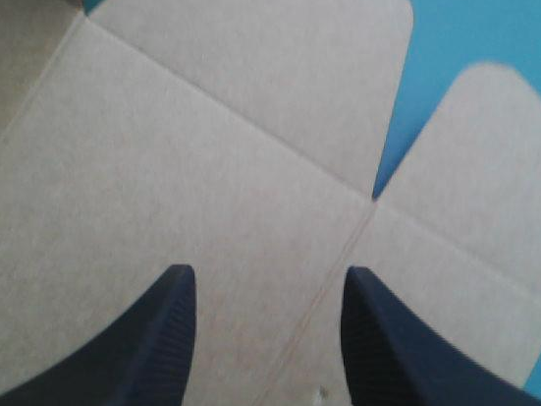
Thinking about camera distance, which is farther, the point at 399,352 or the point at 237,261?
the point at 237,261

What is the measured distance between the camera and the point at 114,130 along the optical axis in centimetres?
28.1

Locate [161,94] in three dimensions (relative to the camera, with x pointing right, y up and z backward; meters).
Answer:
(-0.066, 0.065, -0.288)

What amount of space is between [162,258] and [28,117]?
4.60 inches

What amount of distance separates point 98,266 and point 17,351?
5.8cm

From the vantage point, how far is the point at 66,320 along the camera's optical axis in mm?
258

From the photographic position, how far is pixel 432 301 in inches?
11.02

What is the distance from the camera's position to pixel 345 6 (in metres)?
0.313

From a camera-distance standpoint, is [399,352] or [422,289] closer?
[399,352]

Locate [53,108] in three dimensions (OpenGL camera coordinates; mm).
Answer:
(-128, 56, -283)

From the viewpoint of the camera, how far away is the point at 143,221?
10.62 inches

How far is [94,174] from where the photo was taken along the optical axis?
27.5cm

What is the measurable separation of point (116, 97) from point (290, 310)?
0.521ft

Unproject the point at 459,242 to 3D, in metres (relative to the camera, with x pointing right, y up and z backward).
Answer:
(0.110, -0.022, -0.287)

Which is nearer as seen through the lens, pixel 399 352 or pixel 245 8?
pixel 399 352

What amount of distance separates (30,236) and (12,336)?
52 mm

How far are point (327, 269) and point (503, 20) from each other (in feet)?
0.655

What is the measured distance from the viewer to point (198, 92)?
292 mm

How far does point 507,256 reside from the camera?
0.933 ft

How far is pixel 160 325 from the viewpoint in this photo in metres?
0.090

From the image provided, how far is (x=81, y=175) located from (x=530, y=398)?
252 mm
